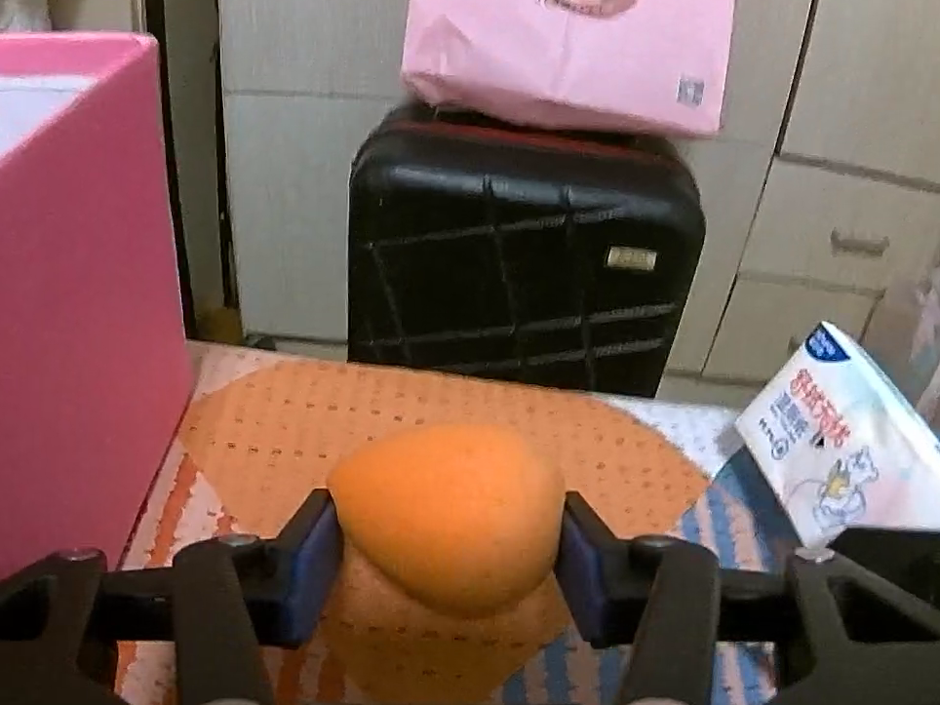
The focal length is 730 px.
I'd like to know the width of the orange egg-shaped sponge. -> 0.044 m
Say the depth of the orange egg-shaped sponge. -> 0.134 m
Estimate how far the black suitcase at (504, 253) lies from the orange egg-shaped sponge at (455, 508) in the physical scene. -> 0.572 m
